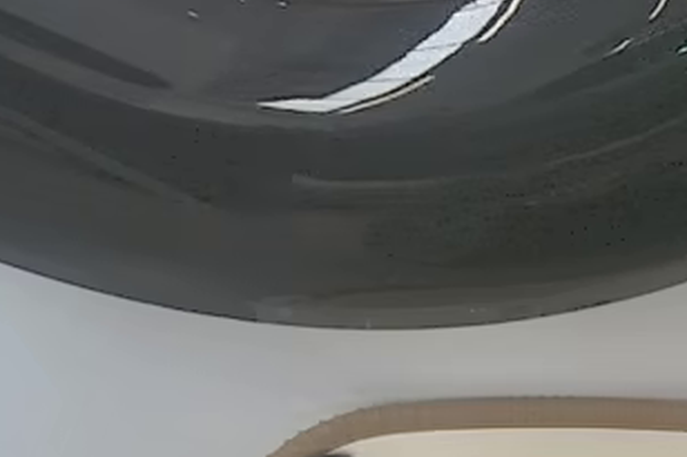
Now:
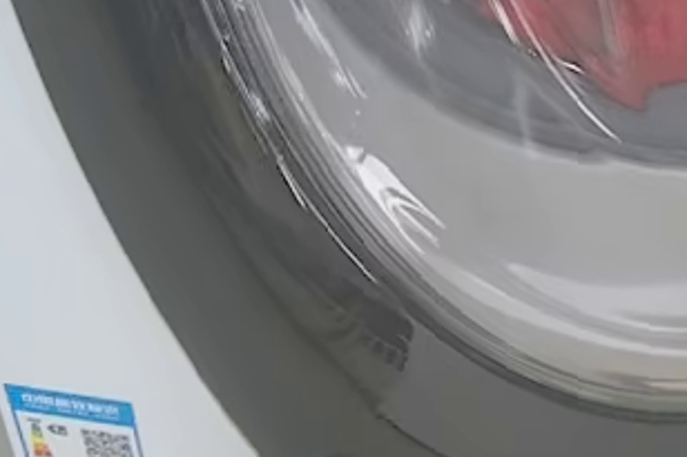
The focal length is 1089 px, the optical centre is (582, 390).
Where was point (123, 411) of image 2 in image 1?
out of view
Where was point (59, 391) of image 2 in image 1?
out of view
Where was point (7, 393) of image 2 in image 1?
out of view
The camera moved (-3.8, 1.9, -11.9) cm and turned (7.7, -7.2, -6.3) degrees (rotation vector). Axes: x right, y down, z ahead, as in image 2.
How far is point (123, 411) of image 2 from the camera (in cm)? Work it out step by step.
In image 1: out of view, so can't triangulate
Depth by eye ≈ 57.1 cm
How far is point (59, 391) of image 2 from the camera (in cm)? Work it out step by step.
In image 1: out of view, so can't triangulate
Depth by eye ≈ 56.6 cm
